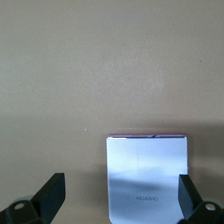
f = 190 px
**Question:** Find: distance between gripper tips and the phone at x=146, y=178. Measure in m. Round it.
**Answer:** 0.02 meters.

